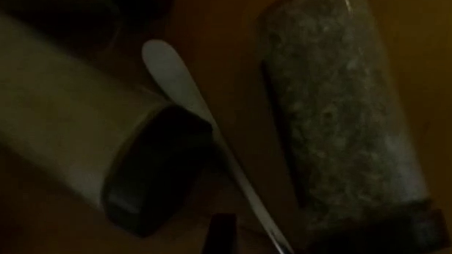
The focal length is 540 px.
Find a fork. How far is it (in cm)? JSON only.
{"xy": [226, 145], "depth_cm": 19.8}
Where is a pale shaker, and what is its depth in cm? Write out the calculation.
Location: (38, 105)
Edge pixels: (29, 161), (91, 64)
Size in the image = √((91 - 29)² + (161 - 64)²) = 115 px
Real size ≈ 3.7 cm
Distance = focal length × real size / size in the image = 540 × 3.7 / 115 = 17.4 cm
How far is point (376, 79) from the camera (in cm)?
16.7
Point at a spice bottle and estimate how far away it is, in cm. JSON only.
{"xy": [344, 108], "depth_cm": 16.5}
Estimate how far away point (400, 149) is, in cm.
16.5
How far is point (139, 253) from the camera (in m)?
0.20
